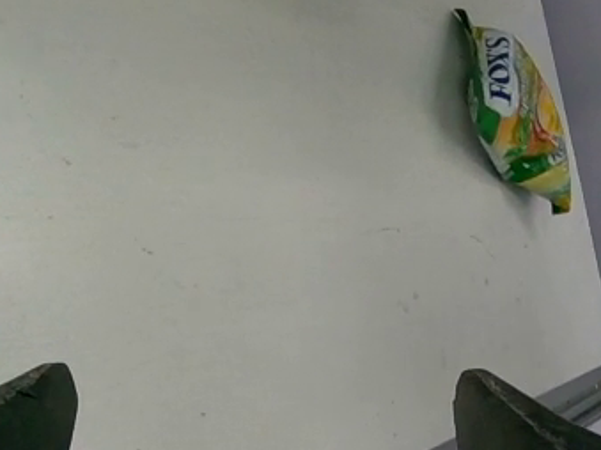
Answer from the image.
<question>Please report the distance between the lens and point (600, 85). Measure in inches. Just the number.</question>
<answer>30.4</answer>
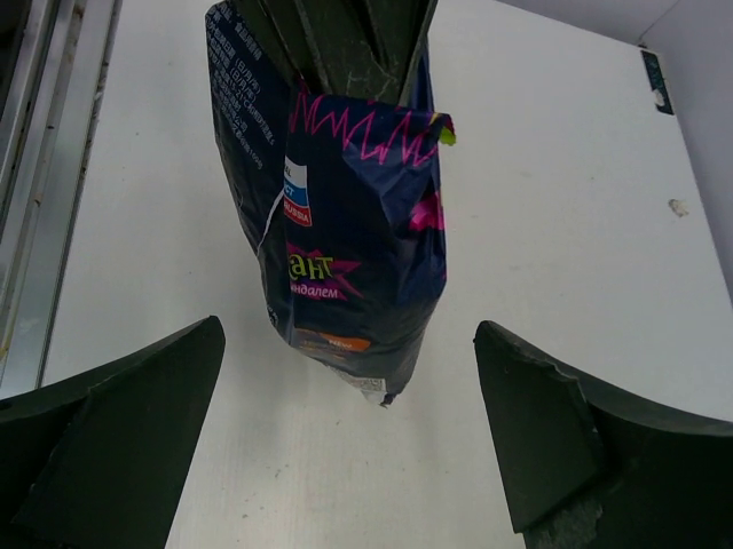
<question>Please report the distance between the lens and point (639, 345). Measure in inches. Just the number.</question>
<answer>18.5</answer>
